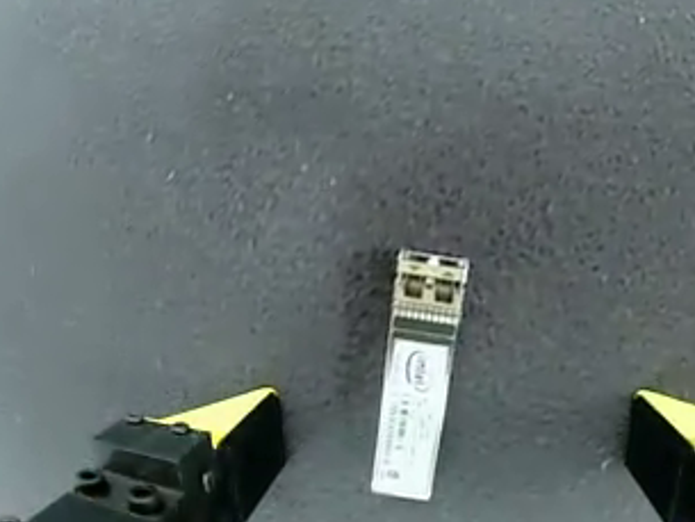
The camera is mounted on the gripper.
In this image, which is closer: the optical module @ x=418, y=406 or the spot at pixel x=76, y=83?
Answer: The optical module @ x=418, y=406 is in front.
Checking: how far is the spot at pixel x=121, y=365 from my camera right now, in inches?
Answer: That's 4.9 in.
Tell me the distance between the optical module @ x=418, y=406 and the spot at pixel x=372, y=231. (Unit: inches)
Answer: Roughly 1.6 in in a straight line.
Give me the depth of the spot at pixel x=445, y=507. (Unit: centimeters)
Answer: It's about 10.9 cm away.
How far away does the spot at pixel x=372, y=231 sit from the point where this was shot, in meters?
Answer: The camera is 0.105 m from the spot at pixel x=372, y=231.
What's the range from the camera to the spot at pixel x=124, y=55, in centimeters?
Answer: Its depth is about 11.6 cm.
